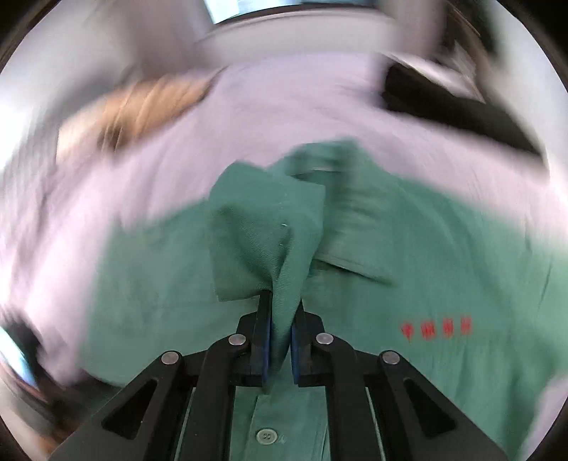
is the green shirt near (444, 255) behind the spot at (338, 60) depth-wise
nope
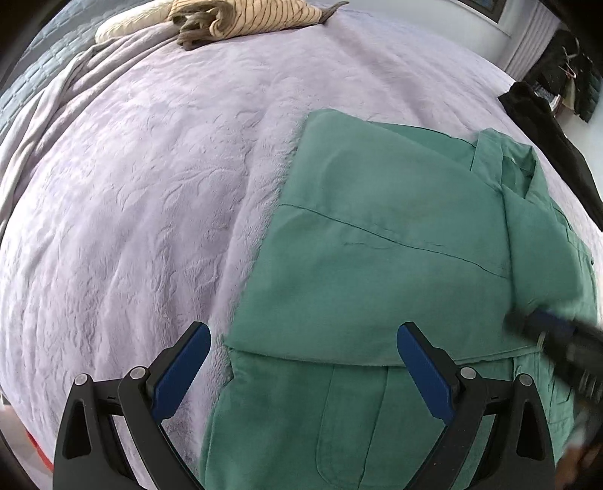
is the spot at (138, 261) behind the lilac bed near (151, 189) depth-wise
nope
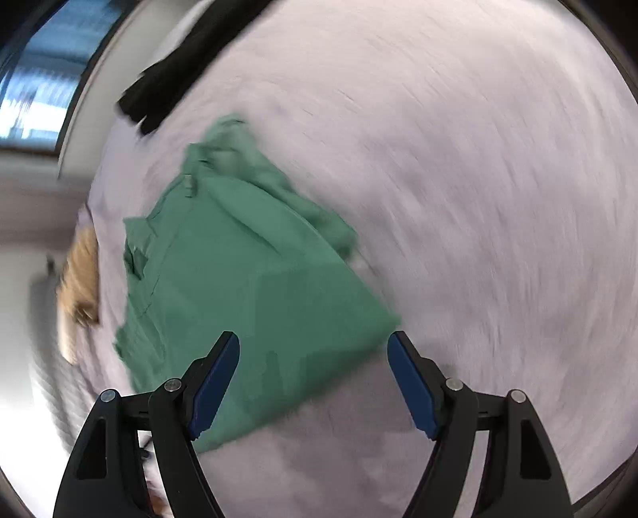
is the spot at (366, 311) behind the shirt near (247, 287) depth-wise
nope
